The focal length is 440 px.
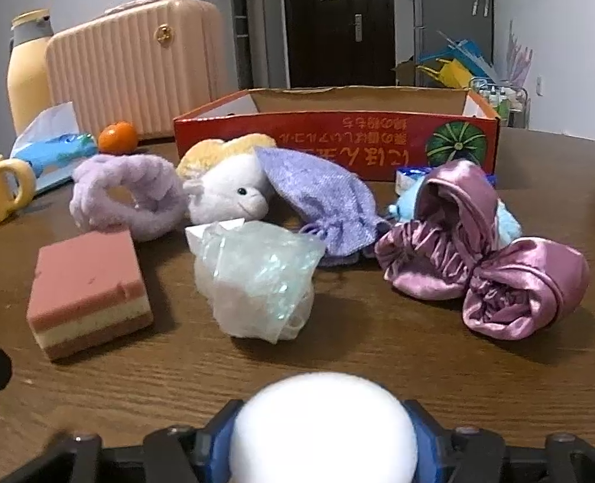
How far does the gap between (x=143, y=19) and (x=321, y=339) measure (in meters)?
0.608

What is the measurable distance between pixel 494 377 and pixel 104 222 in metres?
0.268

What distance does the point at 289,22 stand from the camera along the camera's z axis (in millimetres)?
4557

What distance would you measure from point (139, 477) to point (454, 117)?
380 mm

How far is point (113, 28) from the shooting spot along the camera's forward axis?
61.0 cm

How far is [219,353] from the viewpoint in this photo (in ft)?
0.709

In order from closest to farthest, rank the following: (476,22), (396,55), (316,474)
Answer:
(316,474) < (476,22) < (396,55)

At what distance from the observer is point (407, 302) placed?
24.3 cm

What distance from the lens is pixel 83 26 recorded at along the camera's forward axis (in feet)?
2.028

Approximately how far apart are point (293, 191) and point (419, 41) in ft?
9.707

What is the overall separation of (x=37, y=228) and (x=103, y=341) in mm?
264

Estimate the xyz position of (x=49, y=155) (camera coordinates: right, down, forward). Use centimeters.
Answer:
(-34.3, -13.0, 53.4)

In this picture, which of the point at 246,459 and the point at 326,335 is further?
the point at 326,335

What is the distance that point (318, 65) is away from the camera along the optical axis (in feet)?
15.530

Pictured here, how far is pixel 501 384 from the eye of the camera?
0.178 meters

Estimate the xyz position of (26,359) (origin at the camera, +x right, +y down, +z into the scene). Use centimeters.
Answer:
(-16.5, 6.4, 22.3)

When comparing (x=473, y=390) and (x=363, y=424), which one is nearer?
(x=363, y=424)

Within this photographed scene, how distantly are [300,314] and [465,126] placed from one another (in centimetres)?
26.9

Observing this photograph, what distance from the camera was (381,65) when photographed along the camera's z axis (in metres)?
4.580

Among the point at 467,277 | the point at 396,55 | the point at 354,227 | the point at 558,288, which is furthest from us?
the point at 396,55

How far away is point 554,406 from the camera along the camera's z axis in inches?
6.35

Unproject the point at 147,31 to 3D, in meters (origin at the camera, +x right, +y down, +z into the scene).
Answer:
(-0.235, -0.335, 0.605)

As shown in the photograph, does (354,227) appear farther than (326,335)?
Yes
